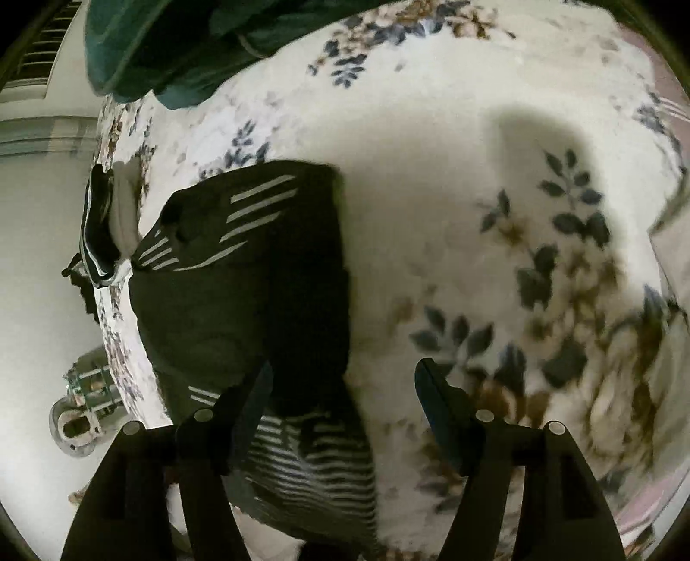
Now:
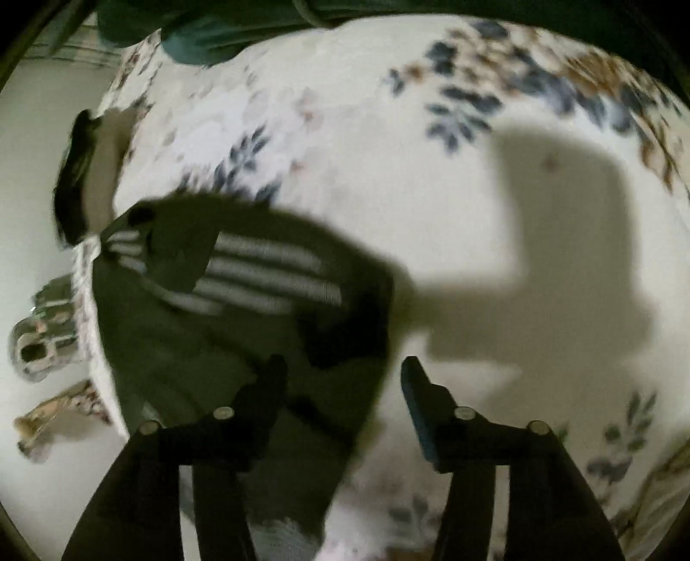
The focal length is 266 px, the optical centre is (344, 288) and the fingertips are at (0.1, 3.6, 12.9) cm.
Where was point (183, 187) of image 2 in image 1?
[202, 180]
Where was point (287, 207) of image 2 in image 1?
[275, 153]
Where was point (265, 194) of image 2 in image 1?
[260, 152]
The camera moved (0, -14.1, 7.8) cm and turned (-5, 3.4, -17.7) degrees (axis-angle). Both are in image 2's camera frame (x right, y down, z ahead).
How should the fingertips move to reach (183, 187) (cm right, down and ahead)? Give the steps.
Match in image 1: (202, 180)
Lens distortion: too large to triangulate
Depth ≈ 20.9 cm
Right of the camera ≈ -15.6 cm
Down from the camera ≈ -9.7 cm
From the fingertips = (right, down, depth) - fingertips = (-15.6, -9.7, 20.9) - (0.1, 3.6, 12.9) = (-15.7, -13.3, 8.0) cm
Between the fingers? no
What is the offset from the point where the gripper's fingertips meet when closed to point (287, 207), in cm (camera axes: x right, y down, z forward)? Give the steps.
Match in image 1: (275, 153)
Lens distortion: too large to triangulate
Depth ≈ 16.1 cm
Right of the camera ≈ -3.6 cm
Down from the camera ≈ -5.1 cm
From the fingertips = (right, down, depth) - fingertips = (-3.6, -5.1, 16.1) - (0.1, 3.6, 12.9) = (-3.7, -8.7, 3.2) cm
Between the fingers? no
